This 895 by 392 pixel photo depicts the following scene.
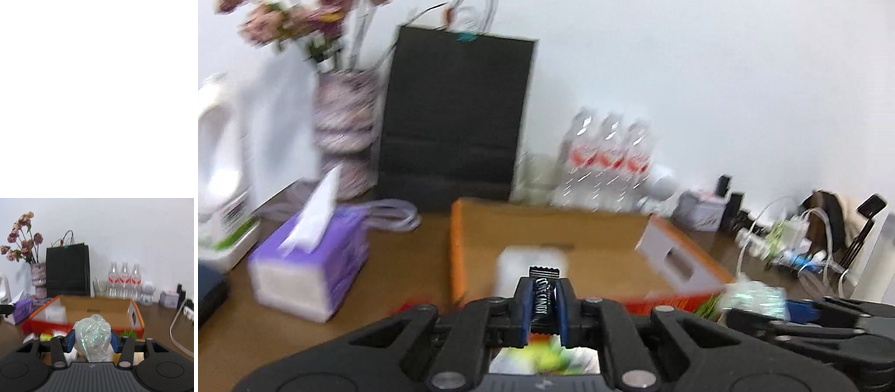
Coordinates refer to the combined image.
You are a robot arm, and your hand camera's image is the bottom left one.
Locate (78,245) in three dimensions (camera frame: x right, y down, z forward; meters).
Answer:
(-0.093, -0.263, 0.540)

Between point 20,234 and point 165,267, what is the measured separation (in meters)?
1.12

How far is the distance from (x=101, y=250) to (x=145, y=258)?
0.27 m

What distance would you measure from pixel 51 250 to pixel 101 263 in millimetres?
311

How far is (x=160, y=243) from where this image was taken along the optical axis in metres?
0.53

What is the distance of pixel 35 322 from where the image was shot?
0.911 feet

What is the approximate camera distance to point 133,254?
0.59 metres

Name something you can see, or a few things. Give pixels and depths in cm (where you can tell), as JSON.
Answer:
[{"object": "white detergent jug", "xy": [0, 287], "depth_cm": 43.9}, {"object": "power strip", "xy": [193, 312]}]

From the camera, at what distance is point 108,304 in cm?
48.1

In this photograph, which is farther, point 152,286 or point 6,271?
point 6,271

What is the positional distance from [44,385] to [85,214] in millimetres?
781

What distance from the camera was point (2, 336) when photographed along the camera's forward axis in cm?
27.6

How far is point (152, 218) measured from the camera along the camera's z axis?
494mm

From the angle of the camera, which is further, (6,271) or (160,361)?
(6,271)

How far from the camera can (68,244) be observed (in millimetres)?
651

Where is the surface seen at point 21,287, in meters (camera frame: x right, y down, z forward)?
(-0.684, -0.086, 0.838)

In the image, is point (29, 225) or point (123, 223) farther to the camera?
point (123, 223)

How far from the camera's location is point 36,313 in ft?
1.04
